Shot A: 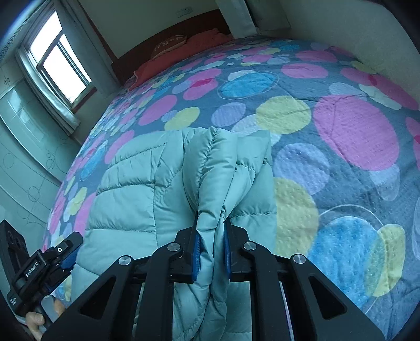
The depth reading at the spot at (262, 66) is 401 millimetres.
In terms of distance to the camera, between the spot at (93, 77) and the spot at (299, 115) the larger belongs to the spot at (93, 77).
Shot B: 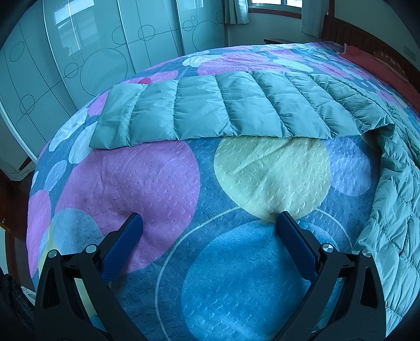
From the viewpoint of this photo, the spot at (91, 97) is 1164 millimetres away.
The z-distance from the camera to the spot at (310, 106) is 151 millimetres.
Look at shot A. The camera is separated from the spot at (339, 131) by 179 millimetres.
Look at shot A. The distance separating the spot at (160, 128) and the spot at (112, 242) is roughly 314 millimetres.
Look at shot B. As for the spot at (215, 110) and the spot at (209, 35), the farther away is the spot at (209, 35).
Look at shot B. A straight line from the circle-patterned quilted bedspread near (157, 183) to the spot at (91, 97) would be 1707 millimetres long.
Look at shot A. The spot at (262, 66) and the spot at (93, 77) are 1757 millimetres apart.
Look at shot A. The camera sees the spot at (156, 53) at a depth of 1041 millimetres.
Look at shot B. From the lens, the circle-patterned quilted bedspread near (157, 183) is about 122 millimetres away.
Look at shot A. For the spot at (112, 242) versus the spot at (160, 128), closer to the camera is the spot at (112, 242).
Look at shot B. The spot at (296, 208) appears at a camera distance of 102 millimetres.
